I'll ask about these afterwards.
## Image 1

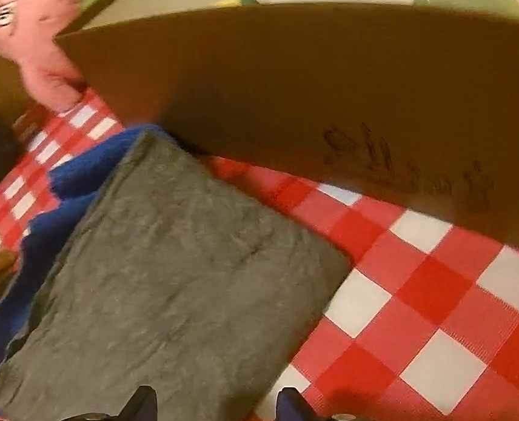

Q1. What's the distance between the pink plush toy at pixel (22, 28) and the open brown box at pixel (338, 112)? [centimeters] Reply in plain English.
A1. Approximately 41.8 cm.

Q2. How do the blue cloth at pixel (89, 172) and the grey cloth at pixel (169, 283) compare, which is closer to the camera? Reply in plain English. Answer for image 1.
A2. The grey cloth is closer.

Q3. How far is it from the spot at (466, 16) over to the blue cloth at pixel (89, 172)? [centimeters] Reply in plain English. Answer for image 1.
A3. My estimate is 24.0 cm.

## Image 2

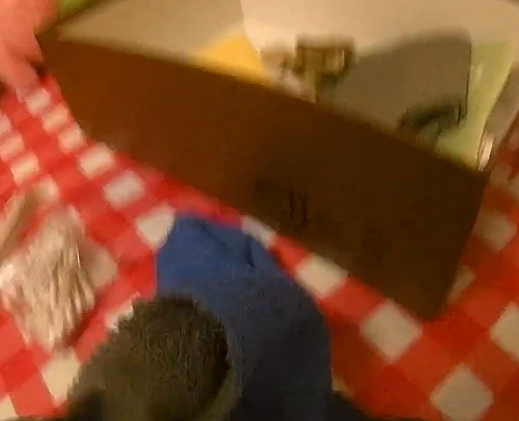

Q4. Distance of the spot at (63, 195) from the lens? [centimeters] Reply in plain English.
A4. Somewhere near 34.9 cm.

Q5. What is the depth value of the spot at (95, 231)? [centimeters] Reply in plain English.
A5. Its depth is about 31.5 cm.

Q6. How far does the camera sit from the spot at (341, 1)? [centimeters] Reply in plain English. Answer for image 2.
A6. It's roughly 40.7 cm from the lens.

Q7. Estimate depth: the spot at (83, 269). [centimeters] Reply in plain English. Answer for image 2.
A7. Close to 28.2 cm.

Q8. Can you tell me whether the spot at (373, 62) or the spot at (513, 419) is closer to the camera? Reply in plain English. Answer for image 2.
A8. The nearer one is the spot at (513, 419).

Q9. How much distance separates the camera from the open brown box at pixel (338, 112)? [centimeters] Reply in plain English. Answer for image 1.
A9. About 19.9 cm.

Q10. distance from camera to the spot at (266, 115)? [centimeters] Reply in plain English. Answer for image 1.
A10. Approximately 23.7 cm.

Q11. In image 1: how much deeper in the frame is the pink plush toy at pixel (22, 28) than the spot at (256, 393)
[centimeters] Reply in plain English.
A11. The pink plush toy at pixel (22, 28) is 24.9 cm farther back.

